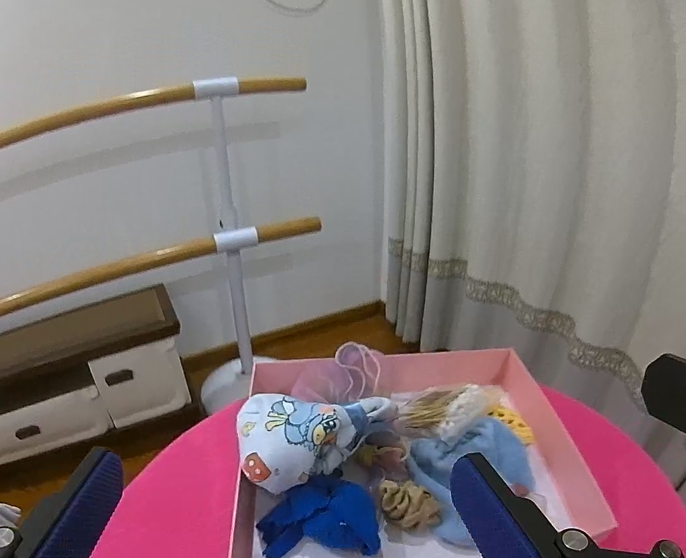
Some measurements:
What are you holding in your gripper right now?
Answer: I'm not holding anything; the gripper's jaws are open and empty.
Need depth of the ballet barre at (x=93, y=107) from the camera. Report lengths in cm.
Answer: 88.7
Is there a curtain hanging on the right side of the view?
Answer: Yes, a pale curtain with a patterned band hangs on the right.
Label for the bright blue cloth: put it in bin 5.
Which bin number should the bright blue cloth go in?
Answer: The bright blue cloth should go in bin 5.
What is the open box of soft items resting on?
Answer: The box is resting on a round table with a bright pink top.
